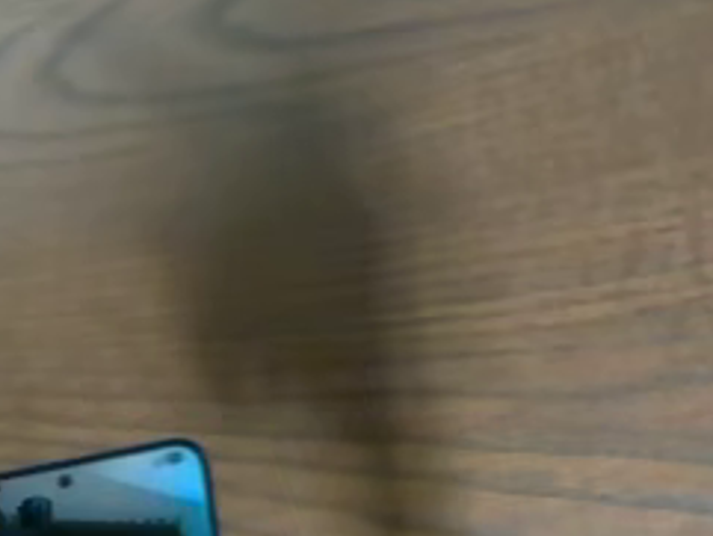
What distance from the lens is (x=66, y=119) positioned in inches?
19.91

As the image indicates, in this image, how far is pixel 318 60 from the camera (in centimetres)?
42.0

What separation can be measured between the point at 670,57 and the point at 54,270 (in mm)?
311

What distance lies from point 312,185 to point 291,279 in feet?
0.133

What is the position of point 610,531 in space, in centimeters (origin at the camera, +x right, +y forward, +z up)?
(8.2, 31.0, -8.4)

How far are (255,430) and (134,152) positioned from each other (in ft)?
0.513

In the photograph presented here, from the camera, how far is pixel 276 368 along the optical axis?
1.307 feet

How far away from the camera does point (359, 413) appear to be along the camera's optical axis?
0.372 meters

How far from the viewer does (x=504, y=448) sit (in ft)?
1.104

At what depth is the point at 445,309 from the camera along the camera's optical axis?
0.361m

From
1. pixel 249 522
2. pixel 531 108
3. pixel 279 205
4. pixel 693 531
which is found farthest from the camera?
pixel 279 205

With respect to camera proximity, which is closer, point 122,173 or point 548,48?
point 548,48

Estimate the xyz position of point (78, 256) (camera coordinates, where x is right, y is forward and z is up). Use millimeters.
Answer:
(-132, 479, 7)

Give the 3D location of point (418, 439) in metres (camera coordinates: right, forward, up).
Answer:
(0.024, 0.356, -0.062)

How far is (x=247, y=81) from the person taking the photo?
0.441 metres

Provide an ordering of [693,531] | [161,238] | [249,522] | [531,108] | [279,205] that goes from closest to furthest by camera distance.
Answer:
[693,531] → [531,108] → [249,522] → [279,205] → [161,238]

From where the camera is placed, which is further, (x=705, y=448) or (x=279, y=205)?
(x=279, y=205)

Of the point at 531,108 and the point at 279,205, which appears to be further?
the point at 279,205

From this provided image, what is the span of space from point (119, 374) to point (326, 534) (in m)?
0.132

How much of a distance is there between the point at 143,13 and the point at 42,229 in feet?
0.393

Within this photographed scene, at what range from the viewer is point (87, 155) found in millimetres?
490

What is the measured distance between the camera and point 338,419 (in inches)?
14.84

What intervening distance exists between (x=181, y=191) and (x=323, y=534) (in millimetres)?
170
